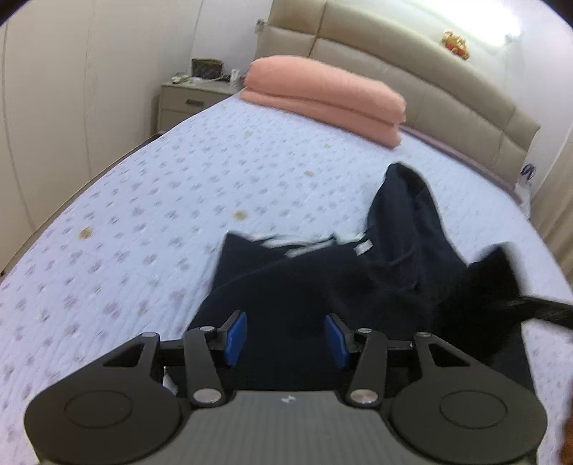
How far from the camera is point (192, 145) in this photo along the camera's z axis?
0.502 m

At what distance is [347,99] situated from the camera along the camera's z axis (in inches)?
32.62

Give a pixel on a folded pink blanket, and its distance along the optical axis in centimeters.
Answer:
[322, 97], 83.9 centimeters

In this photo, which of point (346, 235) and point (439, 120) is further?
point (439, 120)

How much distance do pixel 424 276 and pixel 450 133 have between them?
139.2 centimetres

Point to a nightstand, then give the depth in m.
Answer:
(190, 104), 1.275 m

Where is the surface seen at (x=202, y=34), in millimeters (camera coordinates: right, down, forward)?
(-556, -1436, 1271)

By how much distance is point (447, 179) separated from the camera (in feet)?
2.923

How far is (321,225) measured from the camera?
1.368ft

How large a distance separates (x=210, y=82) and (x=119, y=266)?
1499 mm

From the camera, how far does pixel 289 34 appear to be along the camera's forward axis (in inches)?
43.33

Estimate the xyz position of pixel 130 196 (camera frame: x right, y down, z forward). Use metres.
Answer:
(-0.230, -0.081, 0.340)

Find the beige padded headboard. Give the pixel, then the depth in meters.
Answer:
(448,86), 1.120 meters

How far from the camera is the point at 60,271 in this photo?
221mm

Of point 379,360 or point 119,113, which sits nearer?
point 379,360

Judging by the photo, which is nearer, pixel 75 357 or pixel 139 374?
pixel 139 374

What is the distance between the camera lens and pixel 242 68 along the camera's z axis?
1.422 metres

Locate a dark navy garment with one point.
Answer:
(358, 279)

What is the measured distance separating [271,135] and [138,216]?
43.8 cm

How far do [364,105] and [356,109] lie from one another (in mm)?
33

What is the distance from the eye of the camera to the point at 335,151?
683 mm

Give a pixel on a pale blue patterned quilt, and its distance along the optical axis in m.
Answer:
[161, 215], 0.332 m
